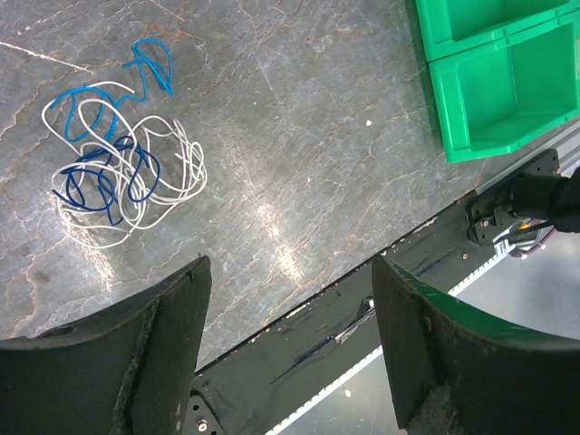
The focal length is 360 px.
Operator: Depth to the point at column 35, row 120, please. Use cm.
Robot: 27.7
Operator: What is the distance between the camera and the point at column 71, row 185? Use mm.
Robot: 293
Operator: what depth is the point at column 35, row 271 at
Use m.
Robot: 0.293
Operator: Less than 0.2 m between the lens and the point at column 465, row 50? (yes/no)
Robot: no
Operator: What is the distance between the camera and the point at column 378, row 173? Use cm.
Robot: 42.2
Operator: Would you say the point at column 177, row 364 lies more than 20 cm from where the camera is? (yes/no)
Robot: no
